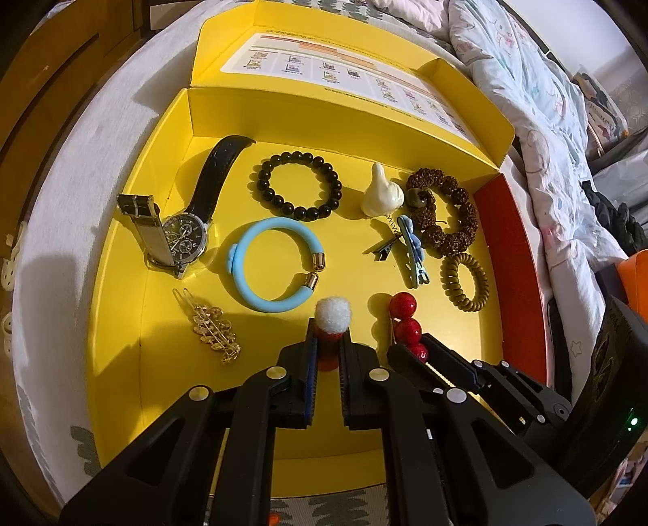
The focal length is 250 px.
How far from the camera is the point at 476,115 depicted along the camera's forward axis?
0.810 feet

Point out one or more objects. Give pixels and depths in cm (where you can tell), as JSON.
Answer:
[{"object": "red Santa-hat clip", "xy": [333, 322], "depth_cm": 9.1}, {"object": "yellow box", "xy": [118, 324], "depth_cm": 9.9}, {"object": "gold leaf clip", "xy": [213, 330], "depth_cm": 13.8}, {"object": "blue bangle", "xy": [276, 263]}]

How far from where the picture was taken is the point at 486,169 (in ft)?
0.74

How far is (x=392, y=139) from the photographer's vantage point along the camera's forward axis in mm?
201

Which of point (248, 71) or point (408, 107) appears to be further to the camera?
point (408, 107)

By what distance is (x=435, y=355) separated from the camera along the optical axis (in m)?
0.15

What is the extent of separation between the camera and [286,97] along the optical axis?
161mm

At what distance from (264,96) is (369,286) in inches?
6.55

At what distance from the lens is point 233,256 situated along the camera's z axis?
0.479 ft

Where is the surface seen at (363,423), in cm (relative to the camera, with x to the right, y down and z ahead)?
(1.2, 4.9, 6.5)

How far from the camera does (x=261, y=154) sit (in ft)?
0.64

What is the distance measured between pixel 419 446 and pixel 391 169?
9.31 inches

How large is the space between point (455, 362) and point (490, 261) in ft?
0.51

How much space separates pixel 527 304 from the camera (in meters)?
0.19

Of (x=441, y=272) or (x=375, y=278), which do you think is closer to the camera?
(x=375, y=278)

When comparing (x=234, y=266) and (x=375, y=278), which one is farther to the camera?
(x=375, y=278)

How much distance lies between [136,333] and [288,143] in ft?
0.63

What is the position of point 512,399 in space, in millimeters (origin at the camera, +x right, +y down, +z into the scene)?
(110, 80, 100)
